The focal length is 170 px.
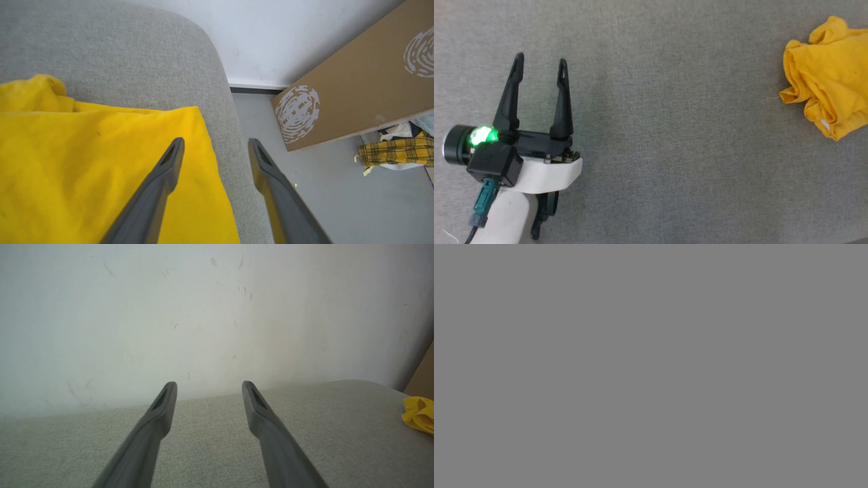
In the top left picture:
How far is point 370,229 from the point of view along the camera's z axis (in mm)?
686

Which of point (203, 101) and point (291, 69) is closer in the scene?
point (203, 101)

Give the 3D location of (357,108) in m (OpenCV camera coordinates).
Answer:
(0.387, -0.033, 0.447)

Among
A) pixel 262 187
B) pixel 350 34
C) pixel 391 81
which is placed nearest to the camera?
pixel 262 187

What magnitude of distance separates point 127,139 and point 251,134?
0.530 metres

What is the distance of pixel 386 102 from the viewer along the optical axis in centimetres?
39.2

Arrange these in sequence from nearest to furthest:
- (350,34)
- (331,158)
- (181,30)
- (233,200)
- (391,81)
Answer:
(233,200)
(181,30)
(391,81)
(350,34)
(331,158)

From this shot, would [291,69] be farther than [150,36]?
Yes

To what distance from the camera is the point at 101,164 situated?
11.9 centimetres

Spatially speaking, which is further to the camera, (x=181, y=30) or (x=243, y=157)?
(x=181, y=30)

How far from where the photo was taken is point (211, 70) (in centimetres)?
24.8

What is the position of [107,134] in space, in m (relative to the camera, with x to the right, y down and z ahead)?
(-0.083, 0.010, 0.127)

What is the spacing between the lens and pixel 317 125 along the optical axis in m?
0.546

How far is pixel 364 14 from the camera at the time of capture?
17.18 inches

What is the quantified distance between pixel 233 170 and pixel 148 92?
129 millimetres

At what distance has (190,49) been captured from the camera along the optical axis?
0.810 feet

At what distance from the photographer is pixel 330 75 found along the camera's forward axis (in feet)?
1.661

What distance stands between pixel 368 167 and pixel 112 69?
1158 mm

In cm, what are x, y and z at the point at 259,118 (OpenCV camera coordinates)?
(17.5, -1.1, 66.4)

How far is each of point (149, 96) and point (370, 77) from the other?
1.759 feet

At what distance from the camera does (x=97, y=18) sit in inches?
7.89

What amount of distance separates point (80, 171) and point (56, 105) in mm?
50

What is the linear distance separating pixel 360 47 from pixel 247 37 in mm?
307
